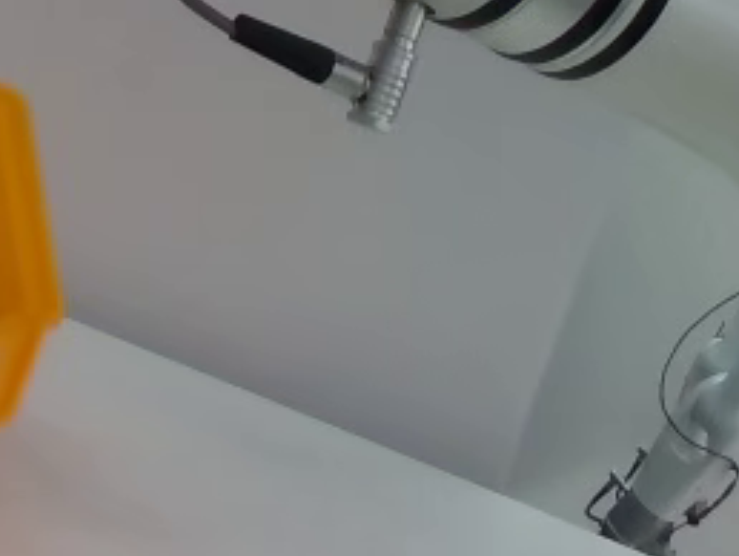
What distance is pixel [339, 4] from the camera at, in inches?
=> Approximately 30.9 in
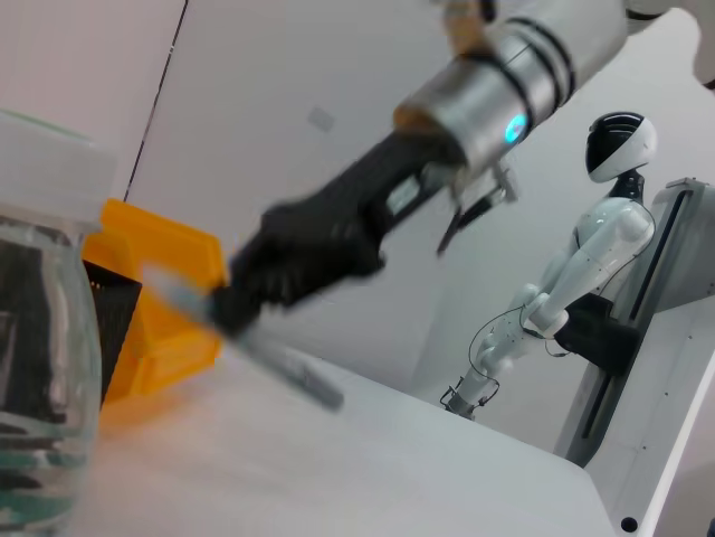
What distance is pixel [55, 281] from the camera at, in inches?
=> Approximately 5.9 in
